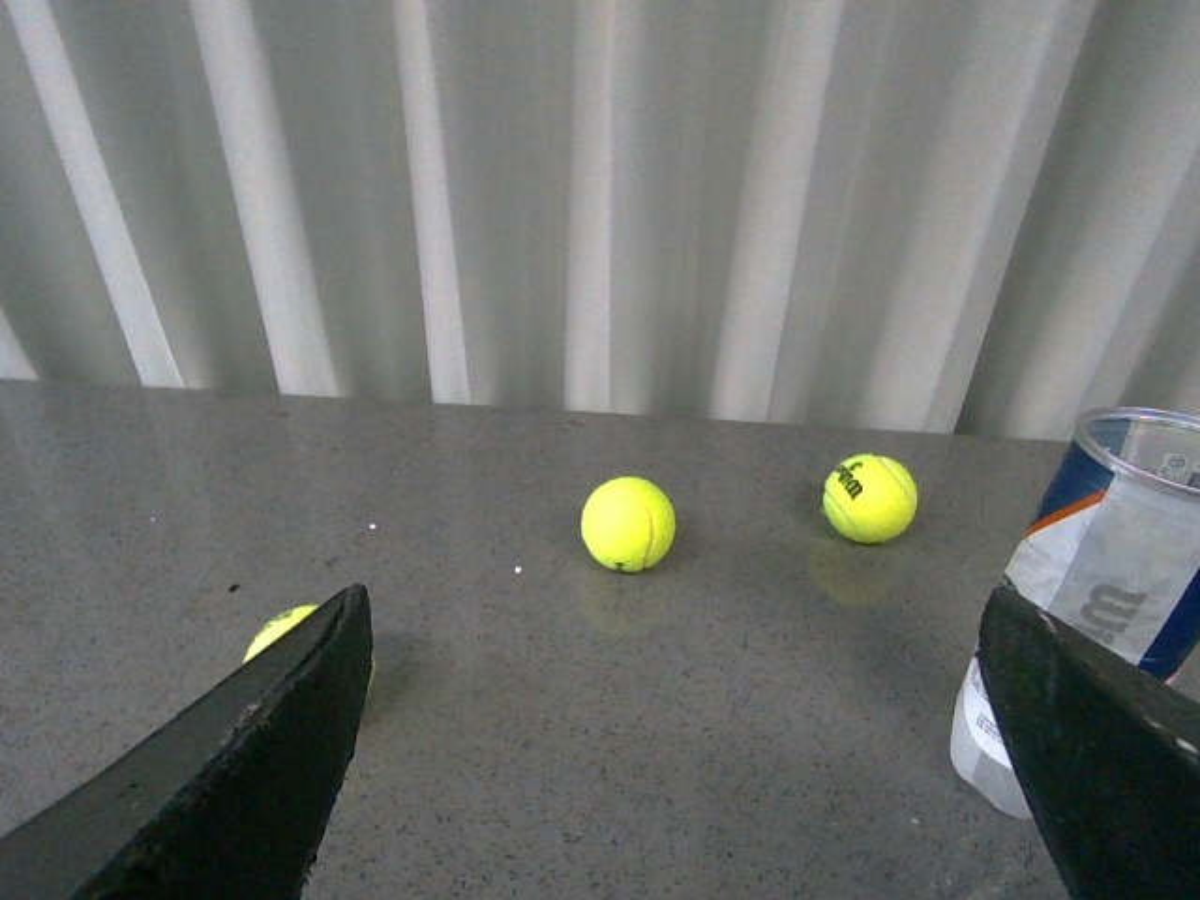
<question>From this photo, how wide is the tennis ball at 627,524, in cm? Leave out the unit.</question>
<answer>6.5</answer>
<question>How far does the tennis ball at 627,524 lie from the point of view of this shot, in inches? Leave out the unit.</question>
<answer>19.9</answer>
